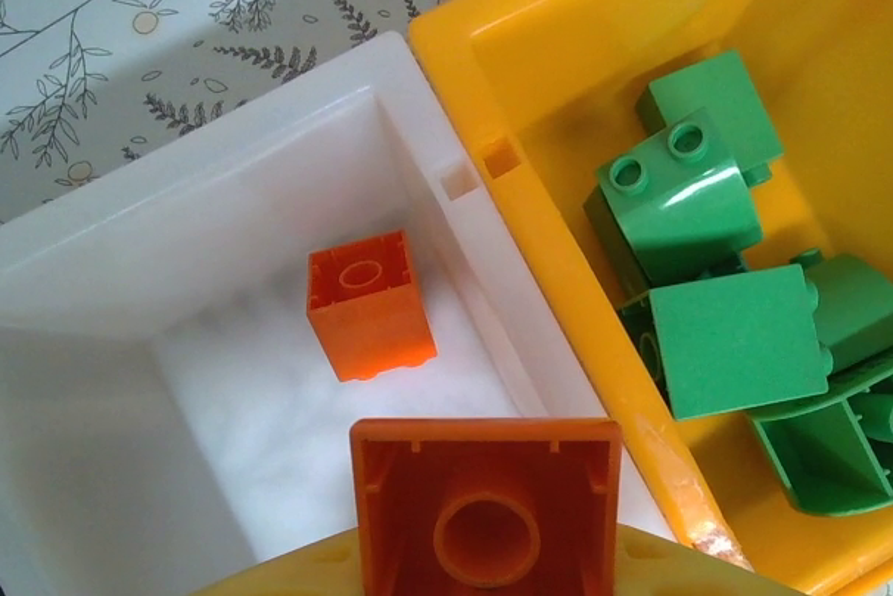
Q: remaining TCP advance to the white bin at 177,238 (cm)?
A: It's 5.9 centimetres.
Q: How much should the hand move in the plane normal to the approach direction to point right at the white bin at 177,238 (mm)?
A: To center the white bin at 177,238 on the tool axis, the gripper moves 71 millimetres to the left and 36 millimetres up.
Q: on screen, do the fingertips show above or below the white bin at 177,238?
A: In the photo, the fingertips are below the white bin at 177,238.
